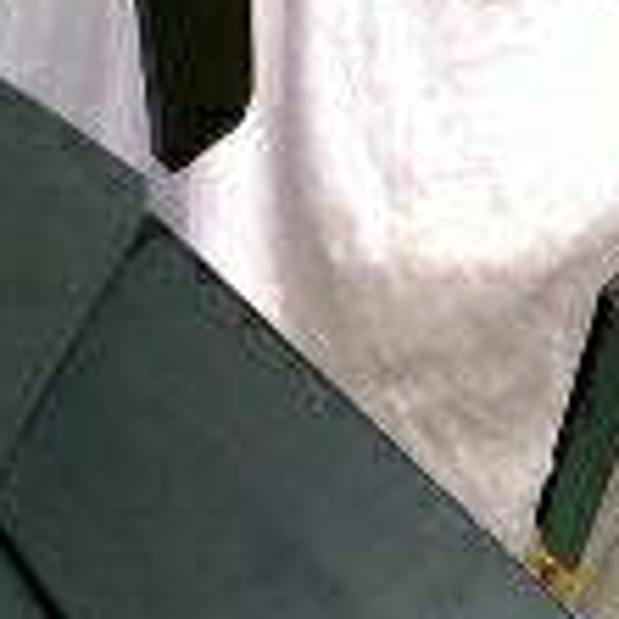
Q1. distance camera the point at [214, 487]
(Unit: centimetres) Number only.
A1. 49.9

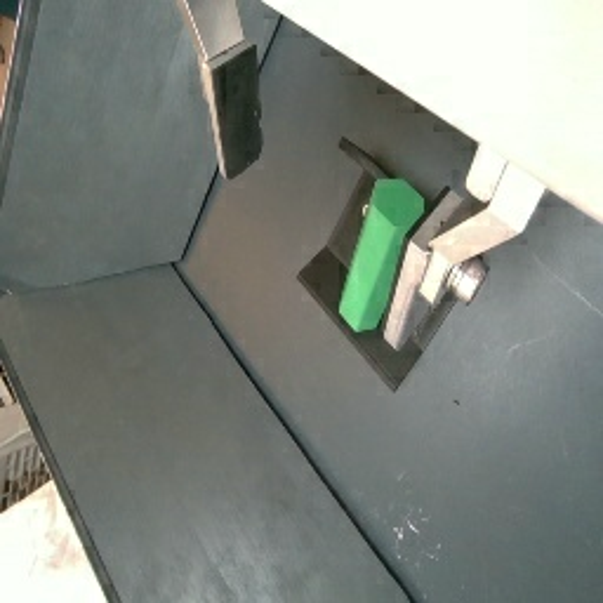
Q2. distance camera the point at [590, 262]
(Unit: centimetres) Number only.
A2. 26.7

